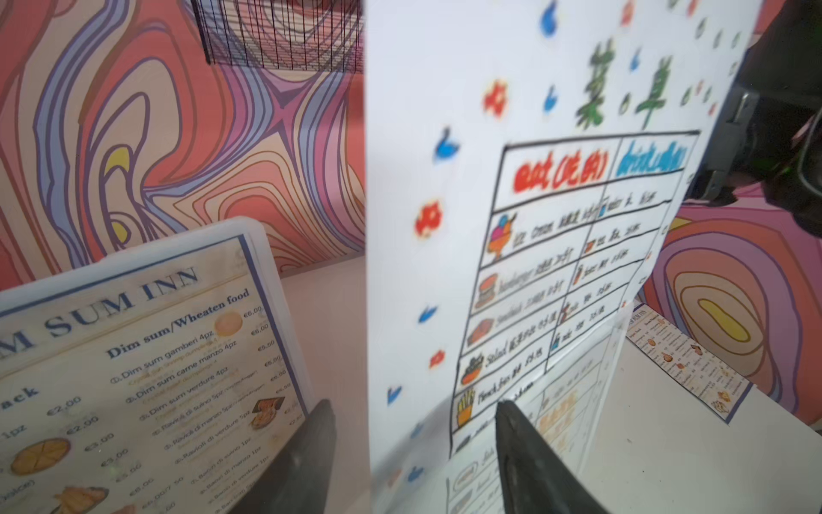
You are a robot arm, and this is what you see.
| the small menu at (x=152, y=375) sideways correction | 17 cm left. |
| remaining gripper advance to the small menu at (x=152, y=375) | 7 cm. |
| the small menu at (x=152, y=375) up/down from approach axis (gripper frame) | 7 cm down. |
